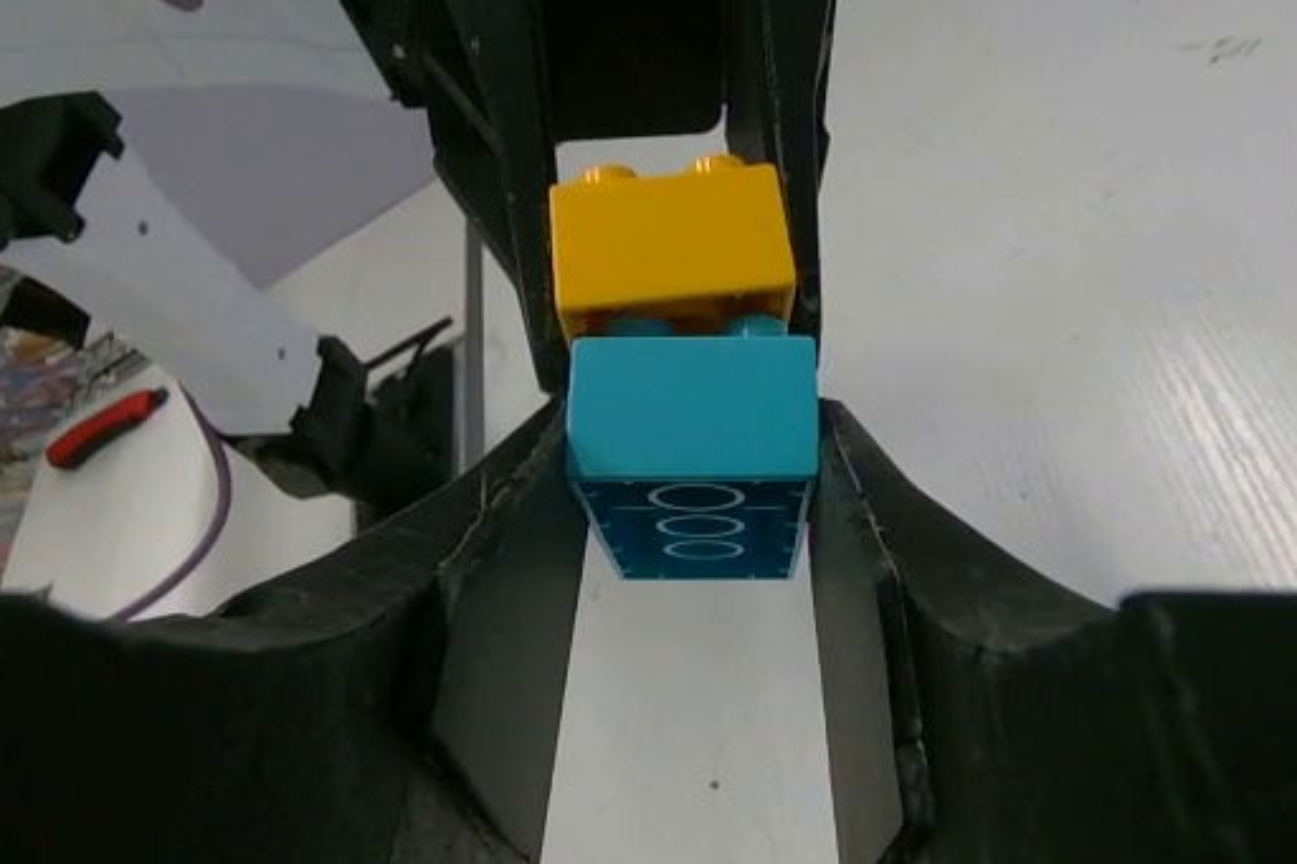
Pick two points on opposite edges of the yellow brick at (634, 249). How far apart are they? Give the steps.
Physical span ≈ 3.1 cm
Endpoints: (552, 256), (787, 238)
Span in the image = √((787 − 552)² + (256 − 238)²) = 236 px
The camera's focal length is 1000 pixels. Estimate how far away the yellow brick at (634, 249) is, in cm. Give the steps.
Depth = focal length × physical span ÷ span in the image = 1000 × 3.1 ÷ 236 = 13.1 cm
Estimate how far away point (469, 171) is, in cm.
19.4
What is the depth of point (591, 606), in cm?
56.7
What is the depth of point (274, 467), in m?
0.60
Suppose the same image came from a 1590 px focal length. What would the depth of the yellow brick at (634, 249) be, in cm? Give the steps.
Depth = focal length × physical span ÷ span in the image = 1590 × 3.1 ÷ 236 = 20.9 cm
